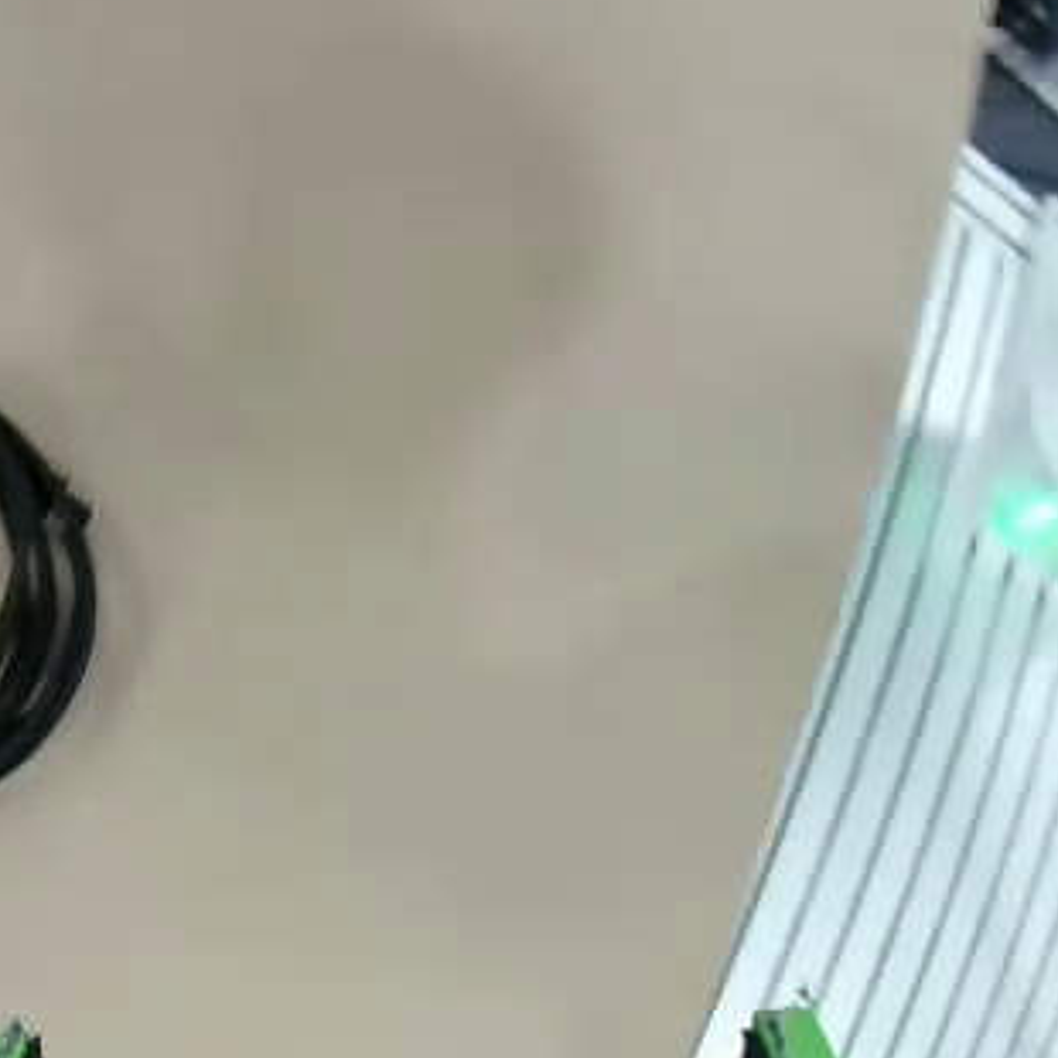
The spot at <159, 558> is 0.000 metres above the tabletop.
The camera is 0.371 metres above the tabletop.
